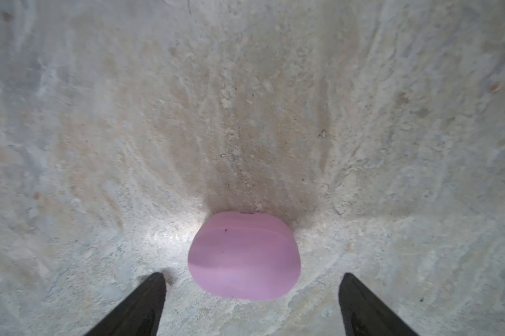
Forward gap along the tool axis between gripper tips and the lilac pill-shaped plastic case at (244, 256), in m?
Roughly 0.010 m ahead of the tips.
